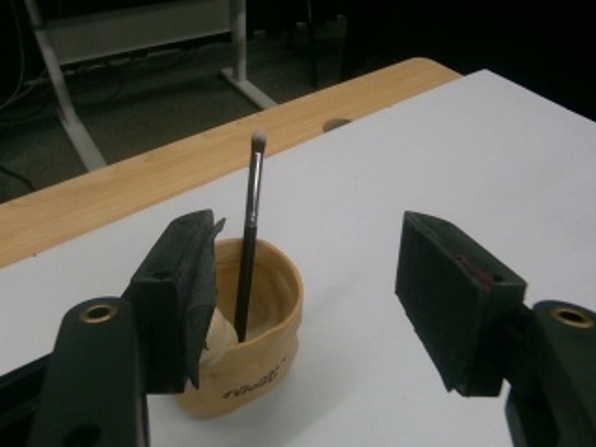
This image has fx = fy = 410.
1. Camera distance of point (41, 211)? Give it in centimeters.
35.6 cm
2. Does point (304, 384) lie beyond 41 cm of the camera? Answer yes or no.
No
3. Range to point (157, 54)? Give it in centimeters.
198.0 cm
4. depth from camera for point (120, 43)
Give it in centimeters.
145.5 cm
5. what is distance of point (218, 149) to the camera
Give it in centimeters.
44.2 cm
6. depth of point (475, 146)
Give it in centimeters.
45.5 cm
